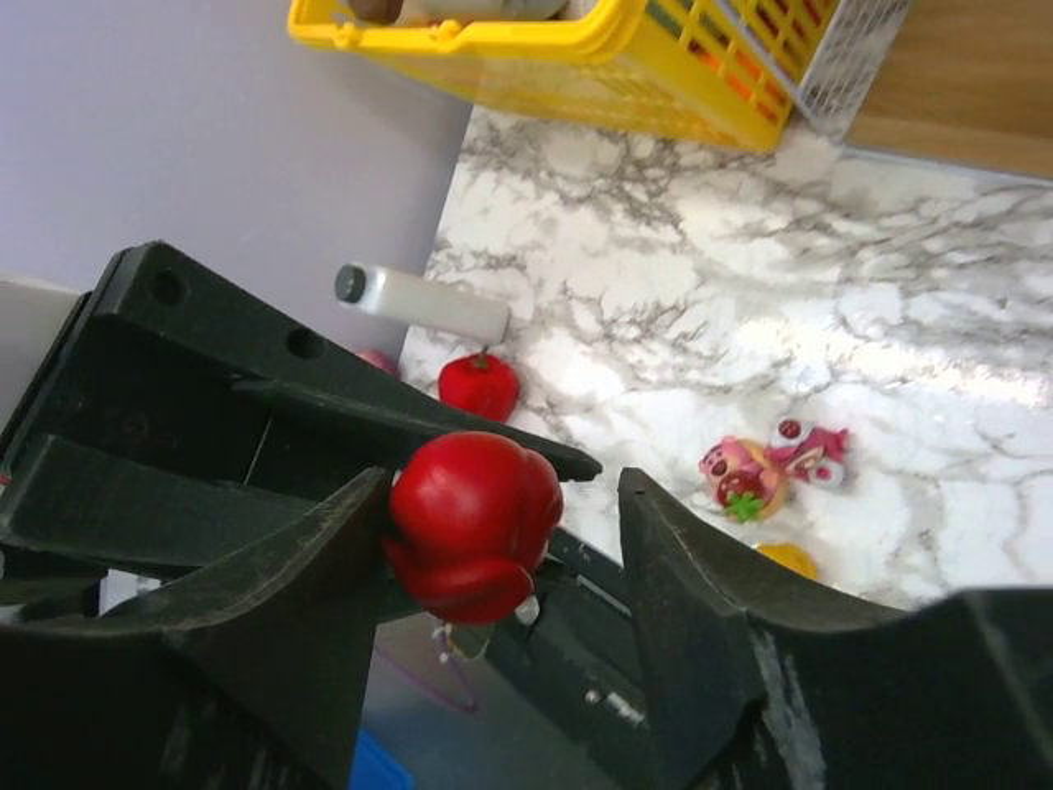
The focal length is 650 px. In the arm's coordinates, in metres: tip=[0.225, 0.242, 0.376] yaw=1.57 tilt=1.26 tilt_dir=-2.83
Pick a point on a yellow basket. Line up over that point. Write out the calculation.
Yellow basket: at (655, 66)
Where the gripper would land: (923, 533)
Error right in the image ≈ -0.053 m
Error up in the image ≈ 0.262 m
Image right, in the arm's axes = (cos(yaw), sin(yaw)) = (cos(1.57), sin(1.57)) = (0.001, 1.000)
Image up, in the arm's axes = (-sin(yaw), cos(yaw)) = (-1.000, 0.001)
Move = error right × image right + error up × image up = -0.053 × (0.001, 1.000) + 0.262 × (-1.000, 0.001) = (-0.262, -0.053) m
Goal = tip + move = (0.225, 0.242) + (-0.262, -0.053) = (-0.037, 0.189) m
Length of the move = √((-0.262)² + (-0.053)²) = 0.267 m
Already lined up (within 0.02 m)? 0.267 ≥ 0.02, so no
